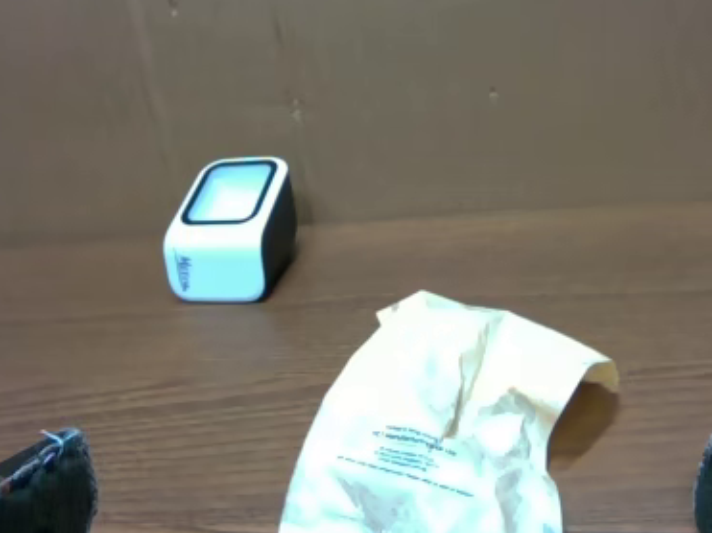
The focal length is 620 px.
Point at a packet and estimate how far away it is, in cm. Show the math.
Pixel: (444, 438)
Opposite edges: (319, 409), (554, 484)
Span in pixels = sqrt((554 - 319)^2 + (484 - 409)^2) = 247 px
Real span: about 12.0 cm
Depth = focal length * real span / span in pixels = 620 * 12.0 / 247 = 30.1 cm
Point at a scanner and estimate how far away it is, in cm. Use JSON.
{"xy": [229, 231], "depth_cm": 50.7}
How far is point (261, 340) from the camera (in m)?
0.468
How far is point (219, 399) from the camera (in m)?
0.410
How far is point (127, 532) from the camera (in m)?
0.321
